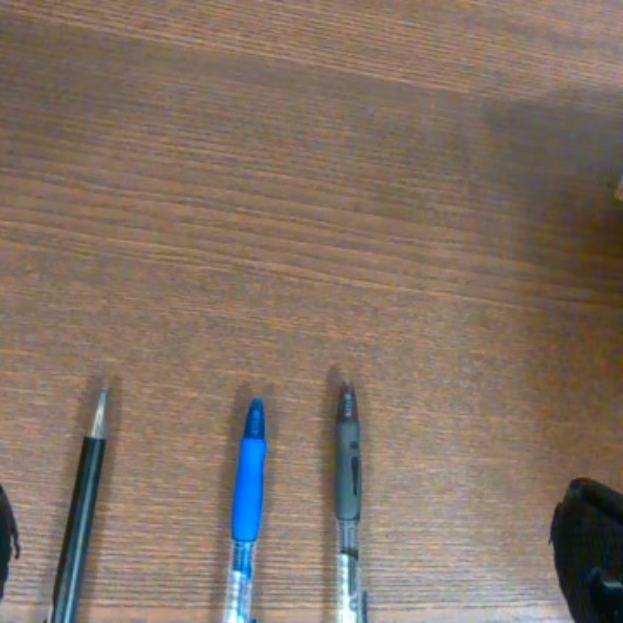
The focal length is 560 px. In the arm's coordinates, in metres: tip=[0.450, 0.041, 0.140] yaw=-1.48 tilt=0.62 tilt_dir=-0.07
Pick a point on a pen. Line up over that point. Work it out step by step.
Pen: pixel (253, 447)
Spot straight below the gripper: (251, 446)
Gap right in the picture ≈ 0.001 m
Gap up in the picture ≈ 0.000 m
Picture right, in the arm's axes = (cos(yaw), sin(yaw)) = (cos(-1.48), sin(-1.48)) = (0.091, -0.996)
Picture up, in the arm's axes = (-sin(yaw), cos(yaw)) = (0.996, 0.091)
Move = gap right · picture right + gap up · picture up = 0.001 · (0.091, -0.996) + 0.000 · (0.996, 0.091) = (0.000, -0.001) m
Target = tip + move = (0.450, 0.041) + (0.000, -0.001) = (0.450, 0.040) m
Distance to move = √(0.000² + (-0.001)²) = 0.001 m
Lined up before the move (within 0.02 m)? 0.001 < 0.02, so yes
